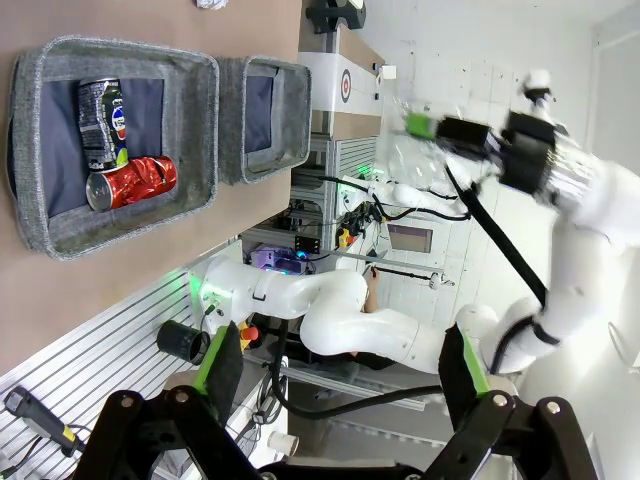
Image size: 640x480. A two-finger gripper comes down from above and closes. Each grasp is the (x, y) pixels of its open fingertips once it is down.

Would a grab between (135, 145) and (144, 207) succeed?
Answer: No

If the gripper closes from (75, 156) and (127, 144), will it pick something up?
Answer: Yes

